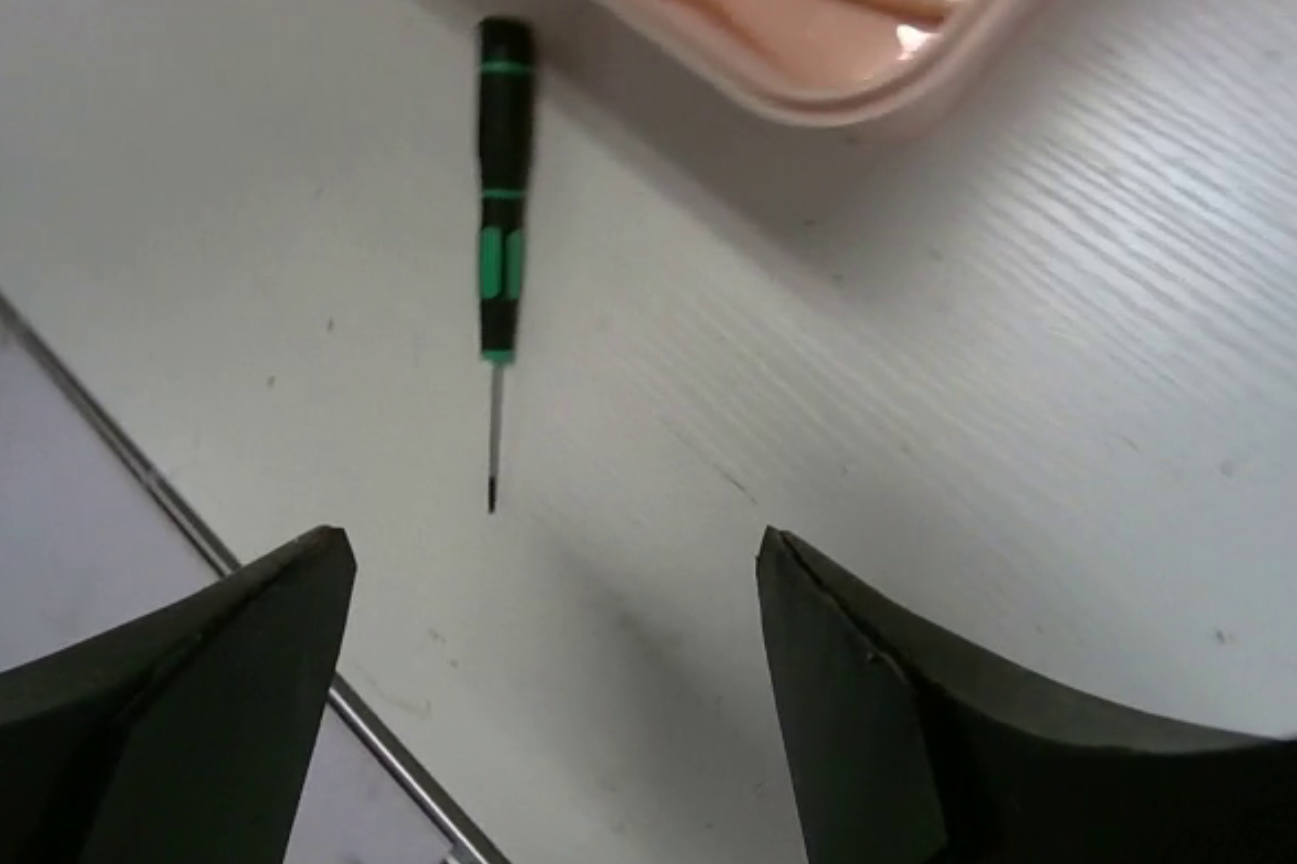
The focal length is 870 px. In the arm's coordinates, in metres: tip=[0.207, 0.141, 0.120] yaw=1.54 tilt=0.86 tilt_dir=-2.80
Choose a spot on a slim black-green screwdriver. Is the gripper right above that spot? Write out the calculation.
Slim black-green screwdriver: at (498, 197)
Where the gripper would land: (719, 474)
Error right in the picture ≈ -0.068 m
Error up in the picture ≈ 0.081 m
Picture right, in the arm's axes = (cos(yaw), sin(yaw)) = (cos(1.54), sin(1.54)) = (0.031, 1.000)
Picture up, in the arm's axes = (-sin(yaw), cos(yaw)) = (-1.000, 0.031)
Move = error right × picture right + error up × picture up = -0.068 × (0.031, 1.000) + 0.081 × (-1.000, 0.031) = (-0.083, -0.065) m
Goal = tip + move = (0.207, 0.141) + (-0.083, -0.065) = (0.124, 0.076) m
Distance to move = √((-0.083)² + (-0.065)²) = 0.105 m
Lined up (within 0.02 m)? 0.105 ≥ 0.02, so no
